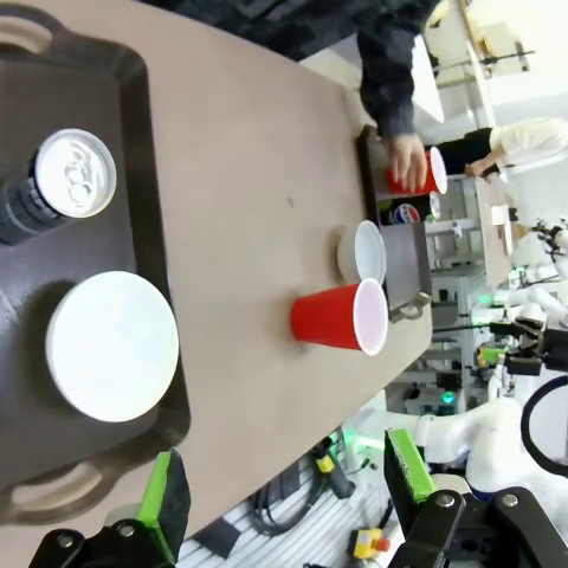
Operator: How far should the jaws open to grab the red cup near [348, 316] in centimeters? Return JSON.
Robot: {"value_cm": 8.0}
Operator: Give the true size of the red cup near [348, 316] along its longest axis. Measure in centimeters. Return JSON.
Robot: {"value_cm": 13.2}
